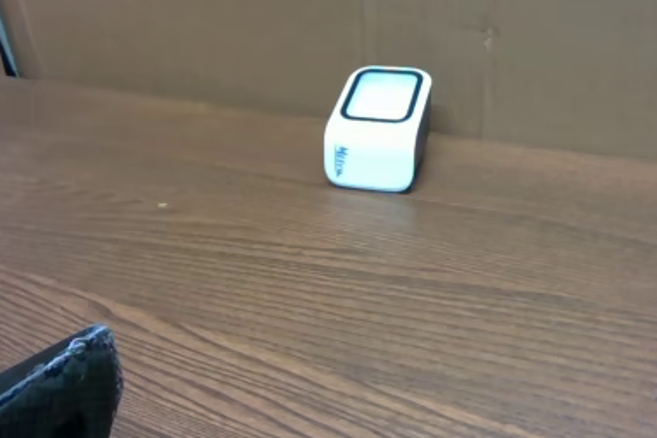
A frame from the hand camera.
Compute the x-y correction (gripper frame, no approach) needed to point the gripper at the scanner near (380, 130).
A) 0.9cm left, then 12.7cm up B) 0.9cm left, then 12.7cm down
B
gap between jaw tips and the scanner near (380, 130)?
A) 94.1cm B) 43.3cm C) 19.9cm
B
